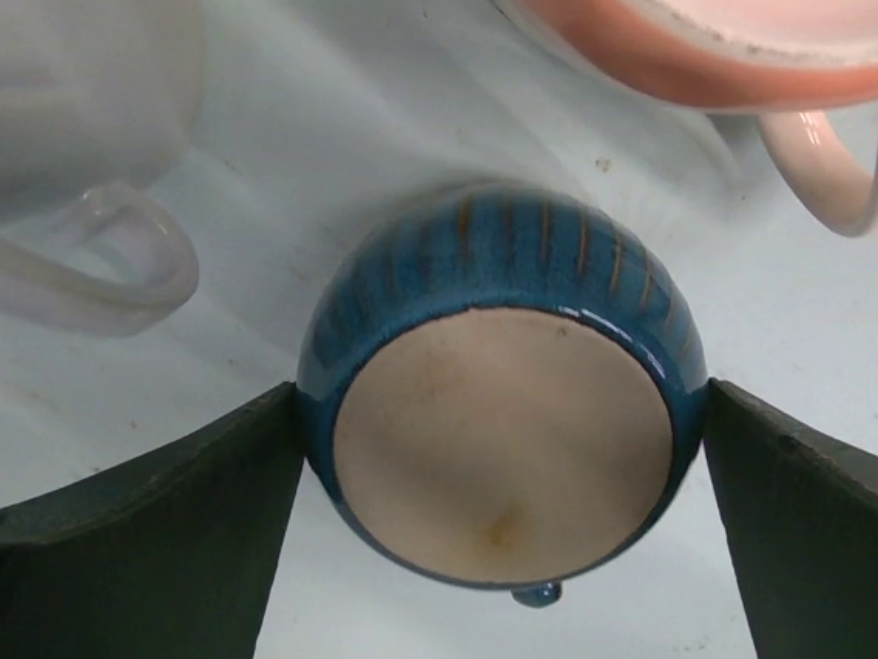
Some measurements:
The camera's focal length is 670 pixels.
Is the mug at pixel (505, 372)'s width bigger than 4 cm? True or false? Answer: True
